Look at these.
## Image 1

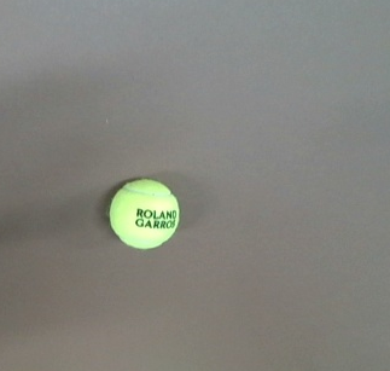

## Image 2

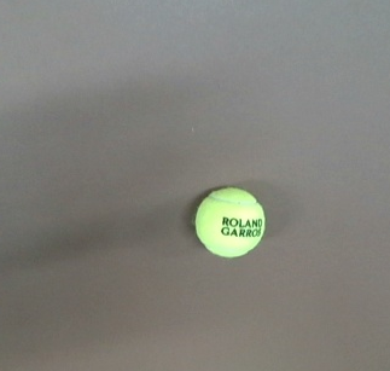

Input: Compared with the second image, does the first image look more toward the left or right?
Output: Right
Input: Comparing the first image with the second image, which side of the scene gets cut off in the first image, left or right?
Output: Left
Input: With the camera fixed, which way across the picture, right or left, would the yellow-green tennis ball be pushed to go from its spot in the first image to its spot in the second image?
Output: Right
